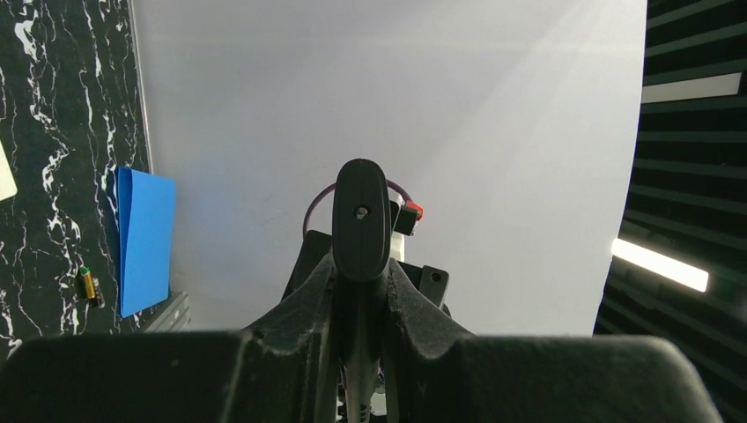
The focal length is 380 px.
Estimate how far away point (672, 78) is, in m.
2.05
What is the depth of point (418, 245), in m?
0.81
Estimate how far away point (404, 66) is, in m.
0.73
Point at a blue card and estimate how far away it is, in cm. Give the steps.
Location: (146, 191)
Edge pixels: (146, 174), (146, 307)
Span in pixels = 307 - 174 = 133 px
Real span ≈ 22.5 cm
Depth = focal length * real span / span in pixels = 380 * 22.5 / 133 = 64.3 cm
